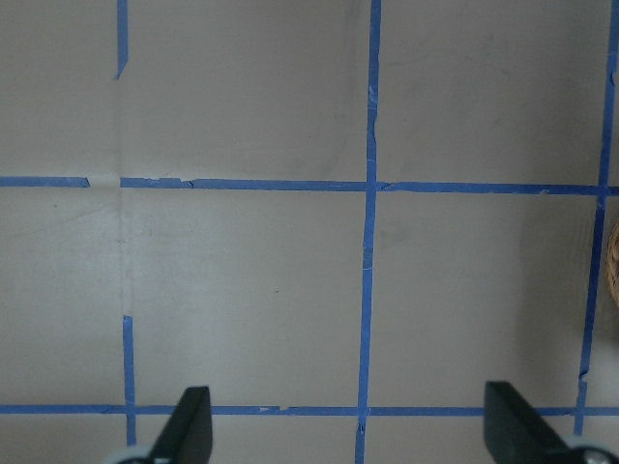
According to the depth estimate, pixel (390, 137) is 44.4 cm from the camera.
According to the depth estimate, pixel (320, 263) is 45.8 cm from the camera.
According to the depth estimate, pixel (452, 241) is 45.9 cm from the camera.
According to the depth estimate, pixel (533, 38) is 43.5 cm from the camera.
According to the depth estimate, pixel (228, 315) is 46.3 cm from the camera.
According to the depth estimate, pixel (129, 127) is 43.8 cm from the camera.
